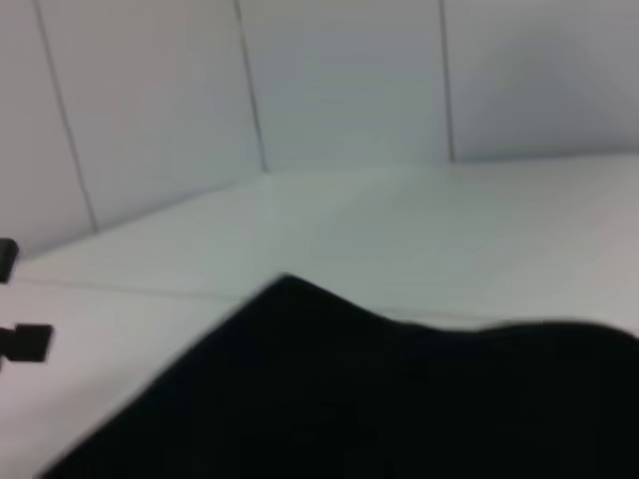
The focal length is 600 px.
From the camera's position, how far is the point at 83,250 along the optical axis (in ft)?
2.772

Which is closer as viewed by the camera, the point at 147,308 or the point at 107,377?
the point at 107,377

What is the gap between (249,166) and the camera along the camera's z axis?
1189mm

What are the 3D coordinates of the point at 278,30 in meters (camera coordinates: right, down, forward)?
(-0.086, -0.384, 1.108)

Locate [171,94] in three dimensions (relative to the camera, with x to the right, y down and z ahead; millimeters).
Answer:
(-261, -248, 1029)

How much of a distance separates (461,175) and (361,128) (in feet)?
0.739

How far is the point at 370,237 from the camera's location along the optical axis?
0.686m

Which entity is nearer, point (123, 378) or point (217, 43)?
point (123, 378)

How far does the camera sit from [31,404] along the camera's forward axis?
41.0 cm

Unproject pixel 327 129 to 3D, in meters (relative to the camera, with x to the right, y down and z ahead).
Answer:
(0.005, -0.208, 1.124)

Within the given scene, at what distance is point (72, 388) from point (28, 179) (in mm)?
544

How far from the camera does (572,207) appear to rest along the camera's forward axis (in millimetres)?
680

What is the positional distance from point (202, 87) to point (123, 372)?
0.744m

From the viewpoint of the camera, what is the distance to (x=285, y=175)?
121.0cm

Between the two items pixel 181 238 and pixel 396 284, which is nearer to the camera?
pixel 396 284

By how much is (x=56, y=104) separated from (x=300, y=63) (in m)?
0.430

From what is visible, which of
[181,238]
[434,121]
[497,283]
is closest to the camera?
[497,283]

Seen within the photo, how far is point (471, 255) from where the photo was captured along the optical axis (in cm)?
56.7

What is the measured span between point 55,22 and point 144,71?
0.154 m

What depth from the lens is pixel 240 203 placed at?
1.006 m

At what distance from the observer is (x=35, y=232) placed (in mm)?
885

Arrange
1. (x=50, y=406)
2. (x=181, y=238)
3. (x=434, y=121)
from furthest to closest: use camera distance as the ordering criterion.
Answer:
1. (x=434, y=121)
2. (x=181, y=238)
3. (x=50, y=406)

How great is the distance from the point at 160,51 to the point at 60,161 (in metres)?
0.251
